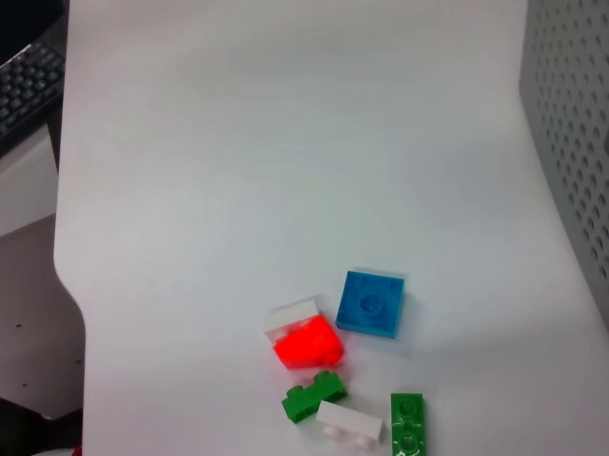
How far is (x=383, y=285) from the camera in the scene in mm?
310

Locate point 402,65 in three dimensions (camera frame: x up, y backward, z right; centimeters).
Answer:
(11.2, -39.3, 6.2)

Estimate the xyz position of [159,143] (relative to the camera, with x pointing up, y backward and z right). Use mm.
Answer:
(61, -405, -106)

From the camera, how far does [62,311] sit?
2.641ft

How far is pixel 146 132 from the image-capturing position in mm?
413

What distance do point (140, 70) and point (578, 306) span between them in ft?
1.133

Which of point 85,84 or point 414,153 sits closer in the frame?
point 414,153

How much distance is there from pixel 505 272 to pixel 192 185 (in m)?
0.202

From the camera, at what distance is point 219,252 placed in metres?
0.352

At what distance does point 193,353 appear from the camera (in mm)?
323

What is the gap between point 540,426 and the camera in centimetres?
27.0

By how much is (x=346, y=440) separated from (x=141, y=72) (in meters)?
0.312

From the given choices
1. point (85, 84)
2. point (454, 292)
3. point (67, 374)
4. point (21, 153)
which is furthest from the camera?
point (67, 374)

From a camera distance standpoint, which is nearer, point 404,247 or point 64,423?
point 404,247

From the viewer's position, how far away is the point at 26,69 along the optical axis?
0.758 m

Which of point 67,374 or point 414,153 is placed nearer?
point 414,153

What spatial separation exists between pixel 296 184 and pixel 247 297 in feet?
0.261

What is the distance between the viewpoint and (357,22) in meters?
0.422

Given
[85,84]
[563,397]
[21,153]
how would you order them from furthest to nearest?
[21,153]
[85,84]
[563,397]

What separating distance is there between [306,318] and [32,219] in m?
0.473

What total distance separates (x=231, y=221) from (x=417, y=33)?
18.6 cm

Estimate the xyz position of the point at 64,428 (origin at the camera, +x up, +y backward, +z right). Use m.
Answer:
(-0.364, -1.065, -0.450)

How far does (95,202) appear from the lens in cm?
39.1
